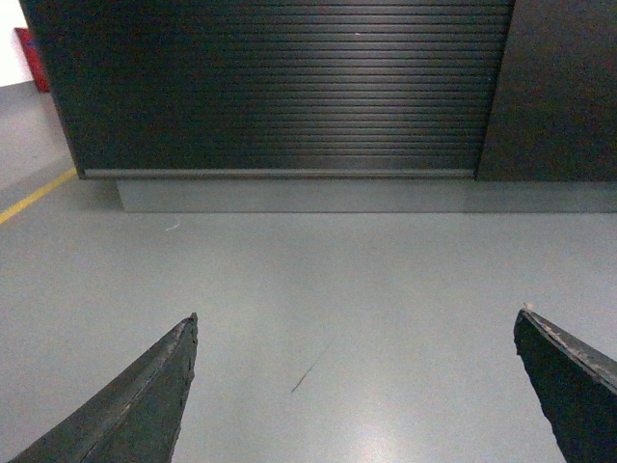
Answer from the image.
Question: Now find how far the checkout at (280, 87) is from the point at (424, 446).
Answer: About 37.6 inches apart.

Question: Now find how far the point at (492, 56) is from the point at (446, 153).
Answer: About 11.2 inches apart.

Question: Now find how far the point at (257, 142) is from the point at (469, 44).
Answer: About 25.6 inches apart.

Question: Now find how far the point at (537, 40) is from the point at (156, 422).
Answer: About 48.9 inches apart.

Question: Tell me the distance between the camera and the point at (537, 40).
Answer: 39.8 inches, roughly.

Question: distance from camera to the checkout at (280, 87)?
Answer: I'd estimate 44.0 inches.

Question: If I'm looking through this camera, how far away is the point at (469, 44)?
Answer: About 40.9 inches from the camera.

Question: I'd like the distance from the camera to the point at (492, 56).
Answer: About 41.3 inches.

